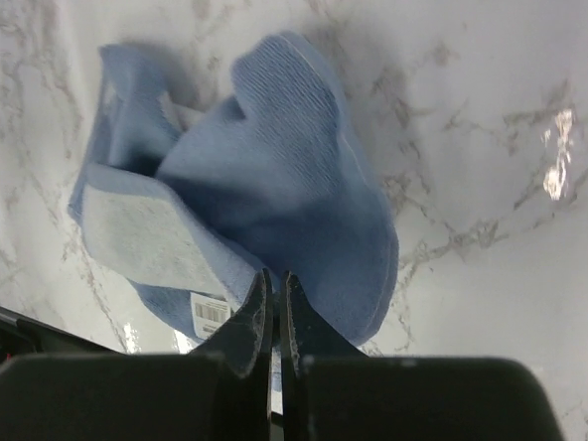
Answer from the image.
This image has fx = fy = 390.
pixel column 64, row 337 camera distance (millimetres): 426
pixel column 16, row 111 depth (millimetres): 336
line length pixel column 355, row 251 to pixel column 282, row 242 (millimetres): 36
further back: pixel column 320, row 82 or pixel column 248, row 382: pixel column 320, row 82
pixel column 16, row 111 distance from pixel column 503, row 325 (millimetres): 406
